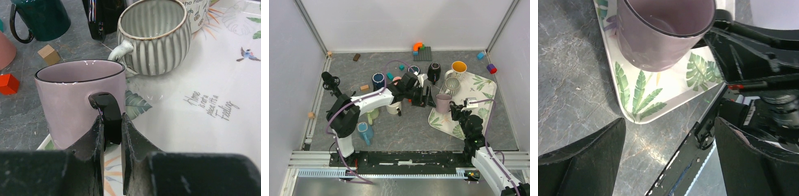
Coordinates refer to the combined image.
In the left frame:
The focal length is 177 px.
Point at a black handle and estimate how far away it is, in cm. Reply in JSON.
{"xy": [109, 116], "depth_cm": 12.6}
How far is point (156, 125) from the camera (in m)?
0.23
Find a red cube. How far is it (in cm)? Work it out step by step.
Position in the image: (6, 83)
Edges: (4, 94), (10, 73)
Apparent size = sqrt((10 - 4)^2 + (94 - 73)^2) = 22 px
Physical size ≈ 3.8 cm
Depth = focal length * physical size / apparent size = 177 * 3.8 / 22 = 30.6 cm
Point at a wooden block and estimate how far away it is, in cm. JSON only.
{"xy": [48, 54], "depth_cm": 30.8}
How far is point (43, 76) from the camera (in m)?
0.17
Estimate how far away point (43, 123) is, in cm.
26.7
